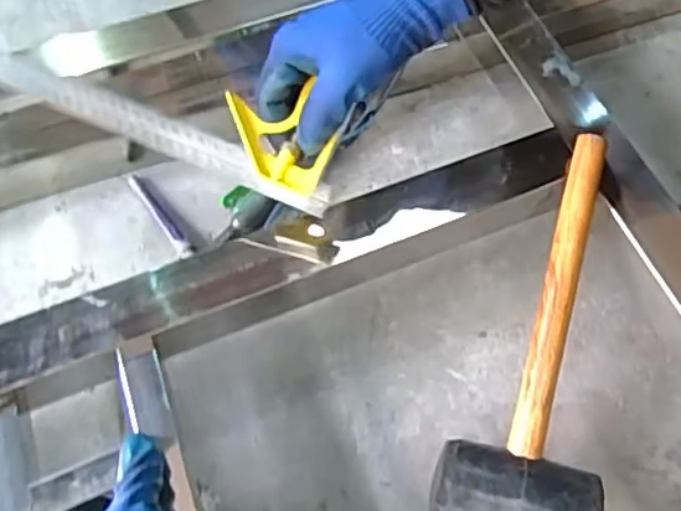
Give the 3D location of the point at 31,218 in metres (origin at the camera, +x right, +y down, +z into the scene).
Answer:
(-0.284, -0.035, 0.671)

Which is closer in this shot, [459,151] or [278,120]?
[278,120]

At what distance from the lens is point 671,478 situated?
530 millimetres

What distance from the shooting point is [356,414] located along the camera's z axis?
0.57m

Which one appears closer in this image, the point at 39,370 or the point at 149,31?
the point at 39,370

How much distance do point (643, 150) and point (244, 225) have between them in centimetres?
39.3

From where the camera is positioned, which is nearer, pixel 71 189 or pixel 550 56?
pixel 550 56

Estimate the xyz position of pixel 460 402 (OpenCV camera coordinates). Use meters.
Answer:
(0.098, 0.118, 0.564)

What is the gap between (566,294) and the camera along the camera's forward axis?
50.5cm

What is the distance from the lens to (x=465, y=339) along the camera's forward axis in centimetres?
59.0

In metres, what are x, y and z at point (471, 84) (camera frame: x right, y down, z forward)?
(0.139, -0.181, 0.722)

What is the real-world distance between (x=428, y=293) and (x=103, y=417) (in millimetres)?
281

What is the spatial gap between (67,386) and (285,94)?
266 millimetres

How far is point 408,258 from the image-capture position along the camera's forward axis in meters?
0.55

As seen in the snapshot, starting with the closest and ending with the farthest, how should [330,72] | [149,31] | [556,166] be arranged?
[330,72] → [556,166] → [149,31]

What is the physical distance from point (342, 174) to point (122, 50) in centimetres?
22.7

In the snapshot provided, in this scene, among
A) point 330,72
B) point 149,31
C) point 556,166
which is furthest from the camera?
point 149,31

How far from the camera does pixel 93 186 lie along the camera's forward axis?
682mm

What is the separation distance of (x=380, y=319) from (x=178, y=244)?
19.1 centimetres

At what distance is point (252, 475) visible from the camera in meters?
0.55

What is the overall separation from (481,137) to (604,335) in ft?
0.77

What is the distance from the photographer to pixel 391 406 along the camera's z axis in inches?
22.33

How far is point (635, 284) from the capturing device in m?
0.58
